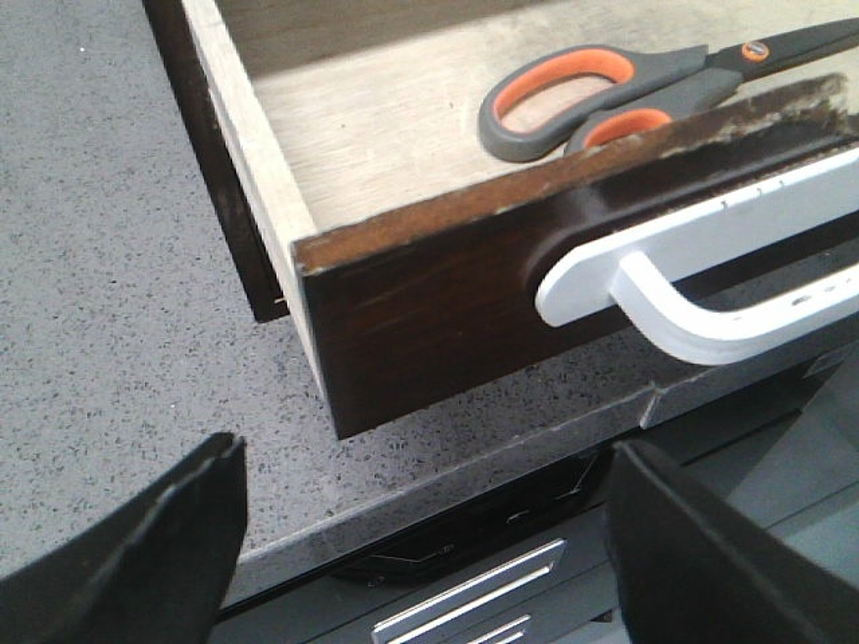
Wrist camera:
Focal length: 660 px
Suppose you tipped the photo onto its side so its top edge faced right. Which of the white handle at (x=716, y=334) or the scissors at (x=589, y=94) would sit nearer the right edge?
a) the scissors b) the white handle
a
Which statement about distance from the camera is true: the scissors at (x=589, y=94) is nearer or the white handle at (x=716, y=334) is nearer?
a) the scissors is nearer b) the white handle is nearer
b
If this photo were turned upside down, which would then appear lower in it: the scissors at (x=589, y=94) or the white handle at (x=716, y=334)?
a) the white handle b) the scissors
b
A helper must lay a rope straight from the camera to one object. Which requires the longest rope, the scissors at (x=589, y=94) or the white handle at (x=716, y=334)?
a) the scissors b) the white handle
a
